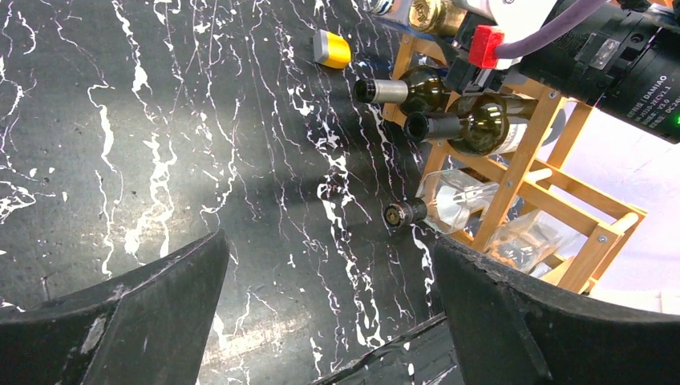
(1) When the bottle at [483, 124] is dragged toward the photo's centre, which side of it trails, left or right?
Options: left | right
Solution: right
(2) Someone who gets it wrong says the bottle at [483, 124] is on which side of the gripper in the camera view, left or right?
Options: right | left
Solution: left
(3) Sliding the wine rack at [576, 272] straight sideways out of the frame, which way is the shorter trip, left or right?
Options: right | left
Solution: right
